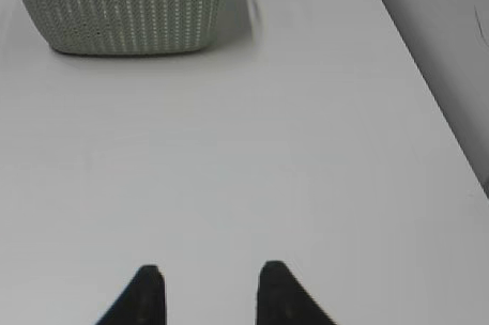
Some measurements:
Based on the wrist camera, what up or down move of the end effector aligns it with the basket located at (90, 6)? Roughly 1.3 inches up.
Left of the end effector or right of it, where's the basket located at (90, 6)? Left, I think.
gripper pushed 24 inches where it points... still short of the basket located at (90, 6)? no
